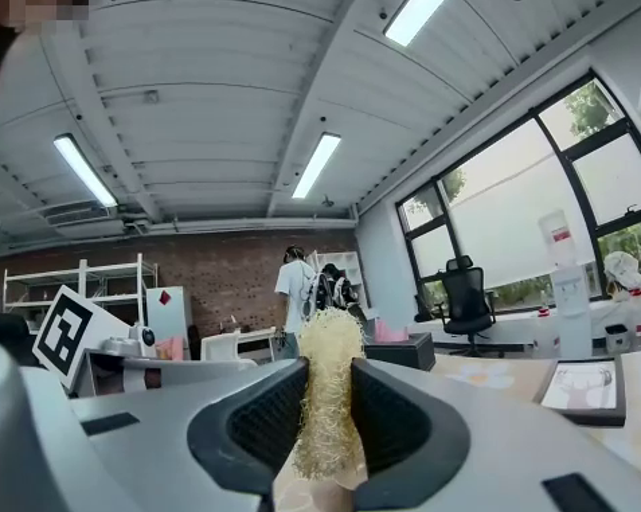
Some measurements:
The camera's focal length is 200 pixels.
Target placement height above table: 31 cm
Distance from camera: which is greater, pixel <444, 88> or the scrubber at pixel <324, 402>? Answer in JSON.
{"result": "pixel <444, 88>"}
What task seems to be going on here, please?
Gripping a pale yellow, loofah-like object
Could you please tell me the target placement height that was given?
31 cm
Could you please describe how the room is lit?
The room is brightly lit by ceiling strip lights and daylight from the large windows.
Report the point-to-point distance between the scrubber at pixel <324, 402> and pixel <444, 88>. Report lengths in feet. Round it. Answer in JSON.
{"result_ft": 9}
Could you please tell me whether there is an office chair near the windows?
Yes, a black one.
